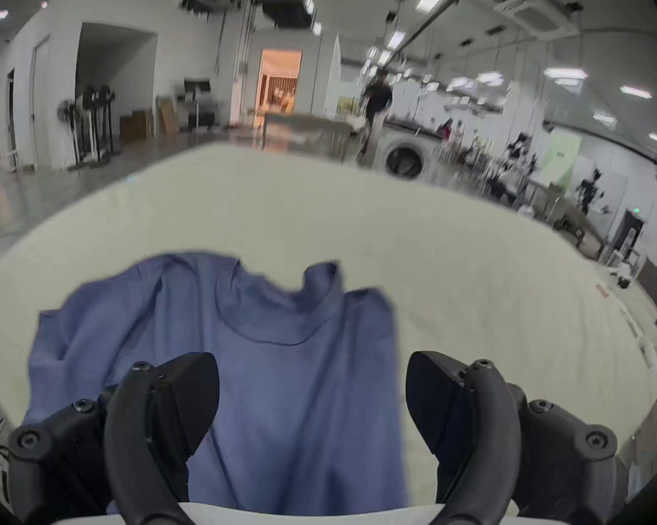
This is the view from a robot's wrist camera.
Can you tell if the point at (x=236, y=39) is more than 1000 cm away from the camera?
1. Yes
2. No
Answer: 2
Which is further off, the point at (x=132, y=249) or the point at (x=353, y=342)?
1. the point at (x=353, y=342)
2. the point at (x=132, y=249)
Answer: 2
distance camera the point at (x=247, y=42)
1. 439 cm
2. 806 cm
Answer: 1
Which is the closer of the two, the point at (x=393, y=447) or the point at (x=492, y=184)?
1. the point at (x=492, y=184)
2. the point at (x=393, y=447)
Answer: 2
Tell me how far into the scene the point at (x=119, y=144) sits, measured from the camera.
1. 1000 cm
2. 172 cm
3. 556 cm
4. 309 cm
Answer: 4
